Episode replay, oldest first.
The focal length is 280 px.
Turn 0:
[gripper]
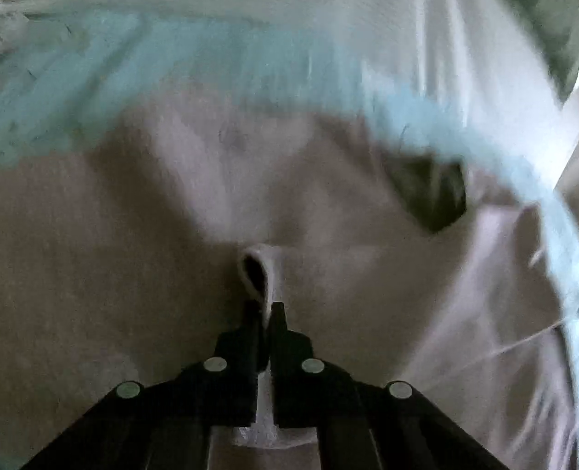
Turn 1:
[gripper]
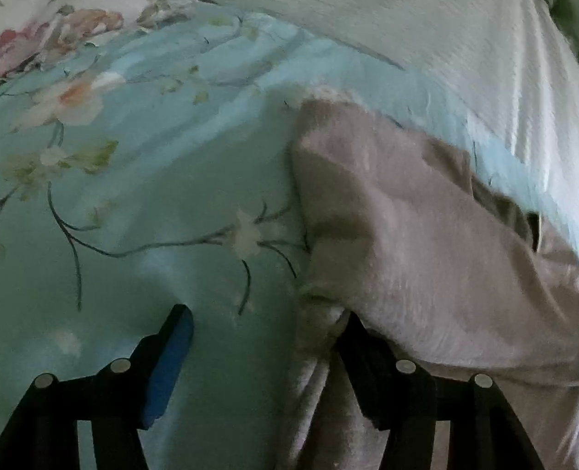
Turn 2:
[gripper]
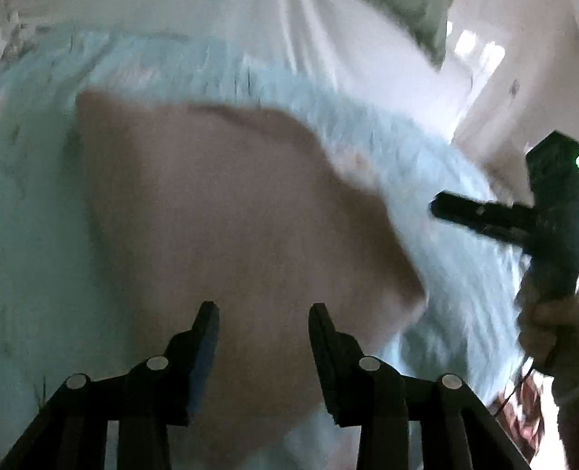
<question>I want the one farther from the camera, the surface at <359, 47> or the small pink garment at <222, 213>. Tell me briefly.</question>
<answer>Probably the surface at <359, 47>.</answer>
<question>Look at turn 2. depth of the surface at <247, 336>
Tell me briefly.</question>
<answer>Somewhere near 147 mm.</answer>
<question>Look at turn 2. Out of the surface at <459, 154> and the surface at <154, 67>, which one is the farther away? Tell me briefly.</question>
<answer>It would be the surface at <459, 154>.</answer>
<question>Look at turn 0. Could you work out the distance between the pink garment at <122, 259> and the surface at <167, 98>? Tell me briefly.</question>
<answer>Somewhere around 126 mm.</answer>
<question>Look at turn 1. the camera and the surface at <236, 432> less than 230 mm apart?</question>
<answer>yes</answer>
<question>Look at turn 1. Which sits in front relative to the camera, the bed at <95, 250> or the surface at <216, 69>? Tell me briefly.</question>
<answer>The bed at <95, 250> is closest.</answer>
